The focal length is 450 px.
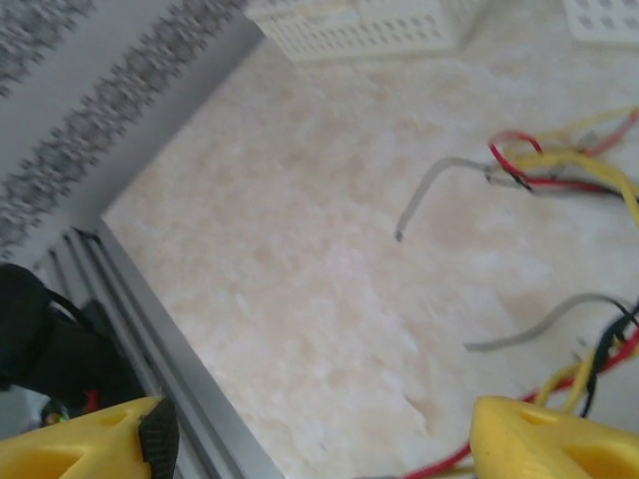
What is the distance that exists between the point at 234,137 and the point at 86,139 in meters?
0.25

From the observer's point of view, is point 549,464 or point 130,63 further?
point 130,63

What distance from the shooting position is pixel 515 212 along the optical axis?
11.08 inches

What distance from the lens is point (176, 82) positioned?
67.7cm

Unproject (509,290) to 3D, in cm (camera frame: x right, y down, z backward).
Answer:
(10.9, 2.9, -25.5)

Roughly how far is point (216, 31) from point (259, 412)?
592 millimetres

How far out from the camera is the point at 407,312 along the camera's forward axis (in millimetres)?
283

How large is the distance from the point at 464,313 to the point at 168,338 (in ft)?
0.87

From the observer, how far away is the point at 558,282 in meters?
0.24

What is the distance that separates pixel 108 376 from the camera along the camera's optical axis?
0.40 m

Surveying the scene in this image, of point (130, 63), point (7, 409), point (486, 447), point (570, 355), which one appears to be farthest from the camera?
point (130, 63)

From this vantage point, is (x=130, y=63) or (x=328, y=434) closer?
(x=328, y=434)

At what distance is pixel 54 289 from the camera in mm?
577

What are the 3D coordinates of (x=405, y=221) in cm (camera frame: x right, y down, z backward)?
(6.2, -1.3, -32.5)

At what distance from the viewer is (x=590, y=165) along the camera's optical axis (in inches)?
10.33

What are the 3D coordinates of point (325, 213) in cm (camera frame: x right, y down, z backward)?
(0.5, -2.2, -37.7)

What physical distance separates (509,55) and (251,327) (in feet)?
0.99

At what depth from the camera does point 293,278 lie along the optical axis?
0.35 m

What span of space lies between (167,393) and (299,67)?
15.70 inches

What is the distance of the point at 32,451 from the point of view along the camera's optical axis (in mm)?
71

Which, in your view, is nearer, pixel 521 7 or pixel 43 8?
pixel 521 7

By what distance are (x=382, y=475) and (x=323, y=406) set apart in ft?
0.19

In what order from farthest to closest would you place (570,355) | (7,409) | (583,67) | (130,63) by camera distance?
(130,63)
(7,409)
(583,67)
(570,355)
